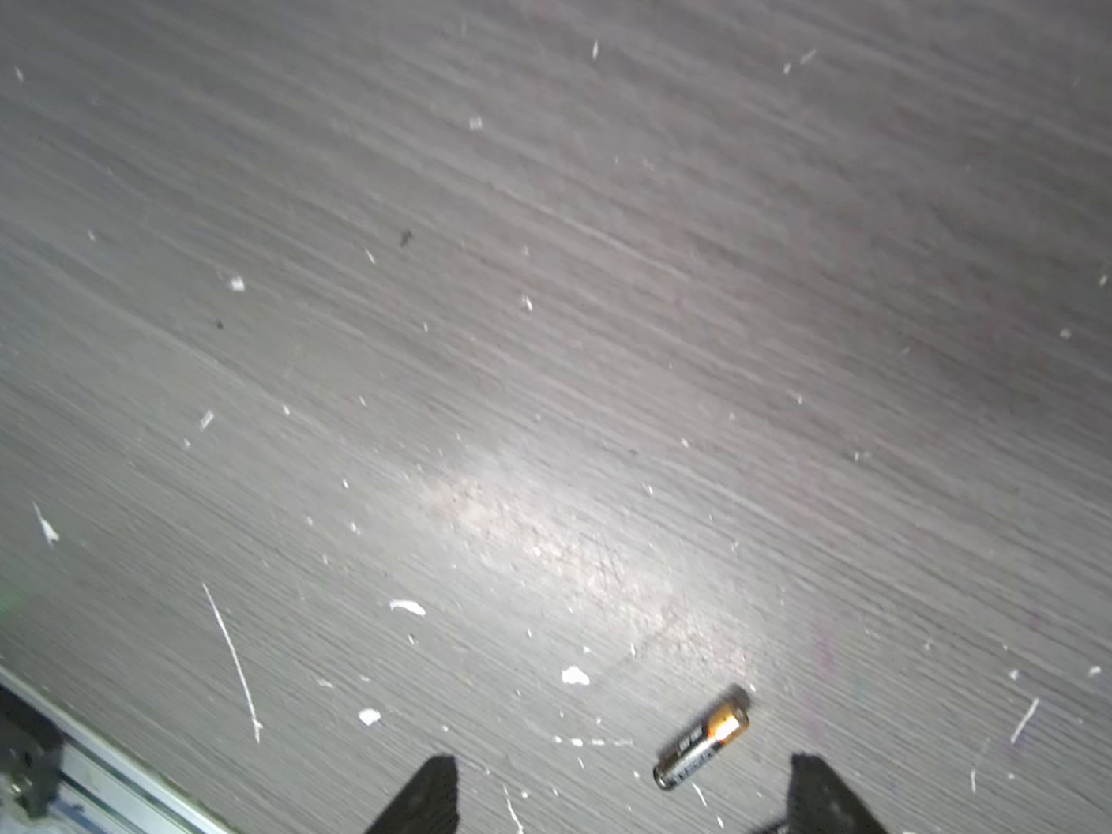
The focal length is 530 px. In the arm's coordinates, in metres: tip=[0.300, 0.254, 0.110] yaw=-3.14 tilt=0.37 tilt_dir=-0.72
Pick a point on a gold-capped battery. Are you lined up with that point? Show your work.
Gold-capped battery: pixel (726, 722)
Where the gripper would land: (700, 569)
Offset right in the picture ≈ 0.012 m
Offset up in the picture ≈ -0.050 m
Picture right, in the arm's axes = (cos(yaw), sin(yaw)) = (cos(-3.14), sin(-3.14)) = (-1.000, -0.002)
Picture up, in the arm's axes = (-sin(yaw), cos(yaw)) = (0.002, -1.000)
Move = offset right × picture right + offset up × picture up = 0.012 × (-1.000, -0.002) + (-0.050) × (0.002, -1.000) = (-0.012, 0.050) m
New position = tip + move = (0.300, 0.254) + (-0.012, 0.050) = (0.288, 0.304) m
Distance to move = √((-0.012)² + 0.050²) = 0.051 m
Lined up (within 0.02 m)? 0.051 ≥ 0.02, so no
